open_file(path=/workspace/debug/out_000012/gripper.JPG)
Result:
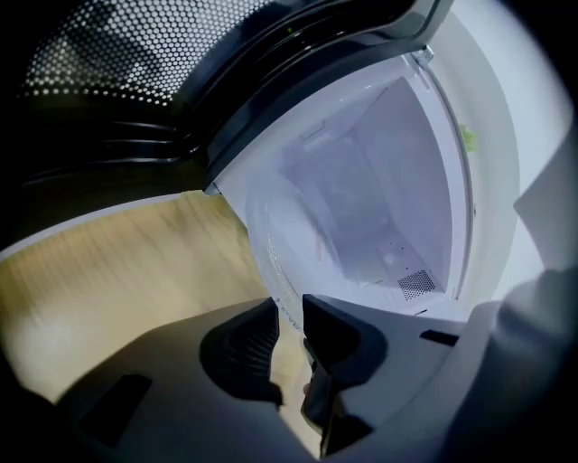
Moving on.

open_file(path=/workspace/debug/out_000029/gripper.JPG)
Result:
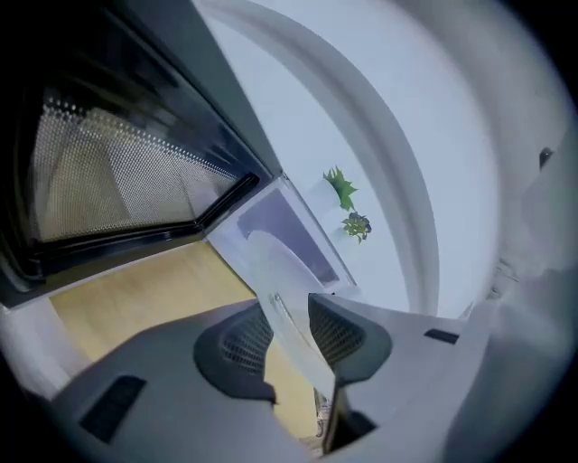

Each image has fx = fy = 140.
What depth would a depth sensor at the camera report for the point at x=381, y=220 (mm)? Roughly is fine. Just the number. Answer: 625
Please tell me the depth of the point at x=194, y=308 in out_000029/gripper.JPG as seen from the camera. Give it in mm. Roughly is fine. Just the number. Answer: 197
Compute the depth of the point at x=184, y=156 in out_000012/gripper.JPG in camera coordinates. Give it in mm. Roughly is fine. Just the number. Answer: 75
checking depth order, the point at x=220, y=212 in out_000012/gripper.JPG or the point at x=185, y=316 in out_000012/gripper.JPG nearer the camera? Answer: point at x=185, y=316 in out_000012/gripper.JPG
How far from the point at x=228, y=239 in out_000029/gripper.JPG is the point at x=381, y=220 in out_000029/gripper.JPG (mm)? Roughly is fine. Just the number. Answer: 702
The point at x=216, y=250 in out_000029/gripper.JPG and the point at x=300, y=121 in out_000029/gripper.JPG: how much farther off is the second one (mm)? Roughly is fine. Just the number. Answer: 195
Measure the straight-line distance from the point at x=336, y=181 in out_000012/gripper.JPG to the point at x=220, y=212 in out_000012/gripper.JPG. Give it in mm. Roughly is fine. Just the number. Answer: 306
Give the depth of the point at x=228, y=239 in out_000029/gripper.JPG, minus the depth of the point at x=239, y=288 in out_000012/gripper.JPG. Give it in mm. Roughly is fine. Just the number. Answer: 180
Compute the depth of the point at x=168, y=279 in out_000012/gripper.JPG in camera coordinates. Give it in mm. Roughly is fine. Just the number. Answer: 81
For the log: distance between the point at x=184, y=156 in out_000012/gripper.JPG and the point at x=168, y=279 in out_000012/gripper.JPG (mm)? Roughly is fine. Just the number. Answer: 92
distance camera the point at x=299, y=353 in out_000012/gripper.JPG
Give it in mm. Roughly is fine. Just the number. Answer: 166
